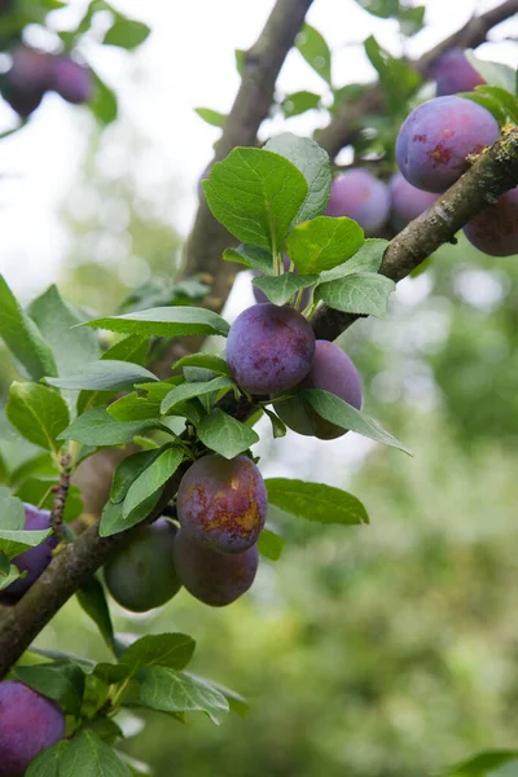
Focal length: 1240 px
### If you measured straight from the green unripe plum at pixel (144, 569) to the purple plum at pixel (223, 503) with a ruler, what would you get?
approx. 101 mm

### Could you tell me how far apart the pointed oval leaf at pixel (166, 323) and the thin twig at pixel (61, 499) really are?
approx. 129 mm

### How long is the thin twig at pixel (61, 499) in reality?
approx. 41 mm

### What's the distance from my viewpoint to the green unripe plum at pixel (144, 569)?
approx. 589 mm

